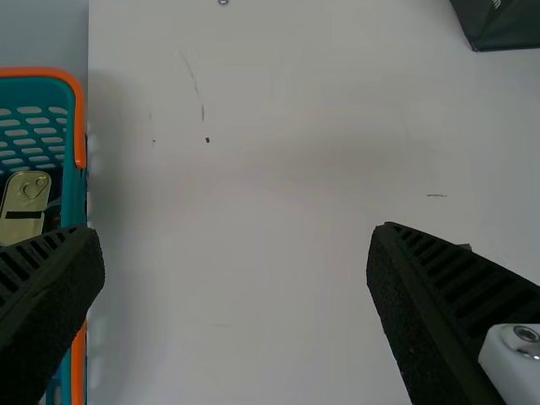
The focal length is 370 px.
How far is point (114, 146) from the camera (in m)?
0.394
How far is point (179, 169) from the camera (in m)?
0.388
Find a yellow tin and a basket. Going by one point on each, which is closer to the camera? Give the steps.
Yellow tin: at (22, 207), depth ≈ 45.4 cm
Basket: at (74, 193), depth ≈ 30.5 cm
Compare the depths: 30.5 < 45.4
Answer: basket
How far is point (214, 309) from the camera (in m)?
0.340
